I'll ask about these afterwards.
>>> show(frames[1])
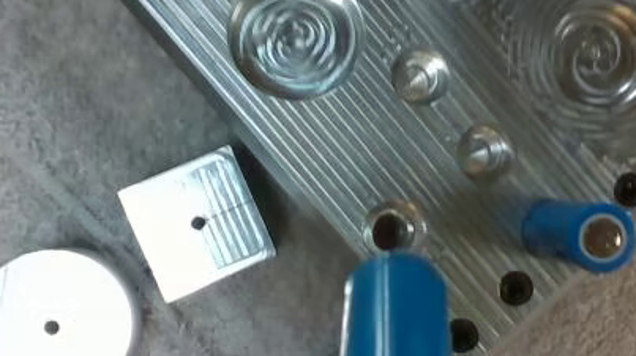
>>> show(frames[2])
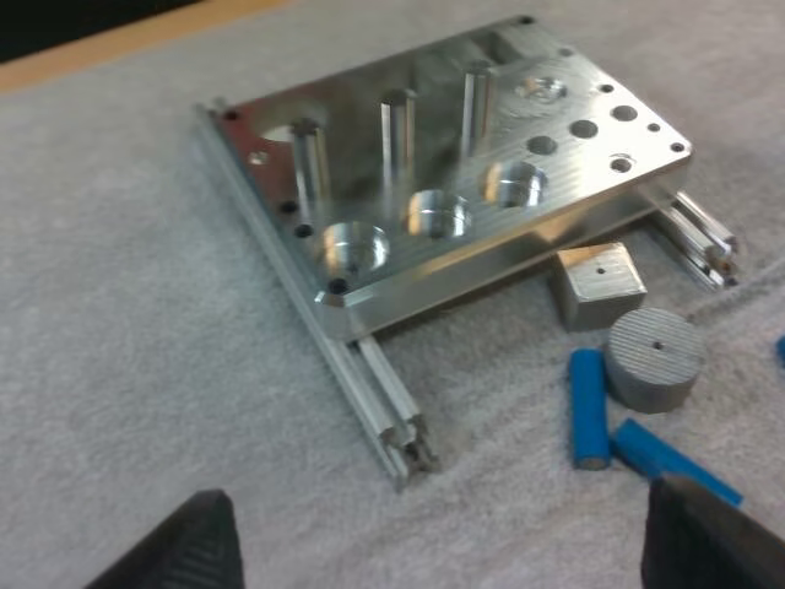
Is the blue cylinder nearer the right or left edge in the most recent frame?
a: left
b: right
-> b
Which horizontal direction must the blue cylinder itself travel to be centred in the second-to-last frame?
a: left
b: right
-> a
